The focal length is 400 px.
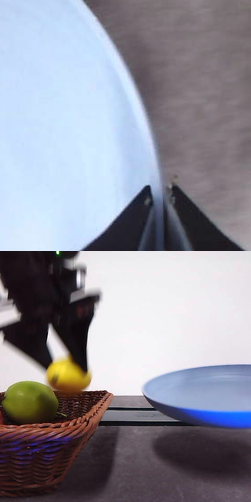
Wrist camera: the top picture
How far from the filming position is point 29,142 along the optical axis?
18.2 cm

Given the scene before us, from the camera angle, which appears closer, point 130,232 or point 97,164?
point 130,232

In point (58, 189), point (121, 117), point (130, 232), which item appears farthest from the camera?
point (58, 189)

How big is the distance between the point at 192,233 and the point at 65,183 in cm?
8.9

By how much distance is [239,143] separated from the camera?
213mm

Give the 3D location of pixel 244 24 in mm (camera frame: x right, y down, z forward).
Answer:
(65, -55, 216)

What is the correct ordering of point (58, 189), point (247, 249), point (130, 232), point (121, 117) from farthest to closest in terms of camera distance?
point (247, 249) > point (58, 189) > point (121, 117) > point (130, 232)

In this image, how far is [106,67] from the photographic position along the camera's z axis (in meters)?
0.152

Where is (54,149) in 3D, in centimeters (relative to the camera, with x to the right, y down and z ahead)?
(-3.0, 1.0, 17.6)

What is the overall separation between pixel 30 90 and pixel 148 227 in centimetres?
9.6

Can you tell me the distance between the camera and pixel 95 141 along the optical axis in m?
0.163

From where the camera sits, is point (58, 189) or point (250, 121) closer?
point (58, 189)

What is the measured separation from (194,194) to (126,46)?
0.318 feet

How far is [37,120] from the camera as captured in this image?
0.178 metres

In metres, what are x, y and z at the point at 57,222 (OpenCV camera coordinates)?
(-0.029, 0.042, 0.179)

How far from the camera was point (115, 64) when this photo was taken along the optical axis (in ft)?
0.483

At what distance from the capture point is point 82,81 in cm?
16.1

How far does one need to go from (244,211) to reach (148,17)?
0.408 feet

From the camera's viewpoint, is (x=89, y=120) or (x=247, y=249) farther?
(x=247, y=249)

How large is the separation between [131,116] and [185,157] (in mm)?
84

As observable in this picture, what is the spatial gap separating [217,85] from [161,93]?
0.033 m

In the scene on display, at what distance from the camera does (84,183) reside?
0.169m

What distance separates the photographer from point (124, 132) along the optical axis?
153 millimetres
